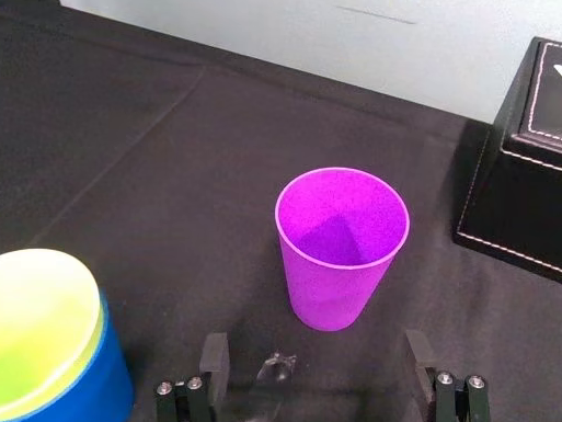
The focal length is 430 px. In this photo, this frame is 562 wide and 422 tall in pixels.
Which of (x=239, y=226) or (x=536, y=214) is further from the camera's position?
(x=239, y=226)

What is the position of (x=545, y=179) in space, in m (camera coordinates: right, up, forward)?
(0.144, 0.017, 0.231)

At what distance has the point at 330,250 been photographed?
0.872ft

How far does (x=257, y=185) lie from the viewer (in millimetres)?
329

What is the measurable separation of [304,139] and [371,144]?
0.057 metres

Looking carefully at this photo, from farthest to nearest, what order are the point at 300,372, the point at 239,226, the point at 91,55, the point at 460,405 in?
the point at 91,55 → the point at 239,226 → the point at 300,372 → the point at 460,405

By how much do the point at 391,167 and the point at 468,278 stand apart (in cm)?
10.9

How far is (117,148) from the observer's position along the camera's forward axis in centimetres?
35.4

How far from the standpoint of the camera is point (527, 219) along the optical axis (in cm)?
25.4

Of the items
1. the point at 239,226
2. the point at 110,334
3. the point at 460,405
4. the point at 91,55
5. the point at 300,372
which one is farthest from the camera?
the point at 91,55

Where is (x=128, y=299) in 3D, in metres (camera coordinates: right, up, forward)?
(-0.093, -0.054, 0.265)

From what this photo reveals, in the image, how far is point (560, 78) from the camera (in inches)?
10.23

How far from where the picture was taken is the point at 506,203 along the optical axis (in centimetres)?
25.3

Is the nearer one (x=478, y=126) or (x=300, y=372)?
(x=300, y=372)

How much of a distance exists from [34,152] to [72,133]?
0.034m

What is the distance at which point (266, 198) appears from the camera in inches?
12.60

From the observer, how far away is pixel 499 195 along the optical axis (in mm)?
252

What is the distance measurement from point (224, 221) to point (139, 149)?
0.106 metres

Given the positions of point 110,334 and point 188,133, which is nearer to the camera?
point 110,334

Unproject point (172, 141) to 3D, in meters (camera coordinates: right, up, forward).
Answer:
(-0.090, 0.058, 0.360)

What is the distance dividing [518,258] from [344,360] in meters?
0.135

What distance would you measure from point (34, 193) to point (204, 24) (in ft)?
1.808

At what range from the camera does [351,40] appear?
0.660 m
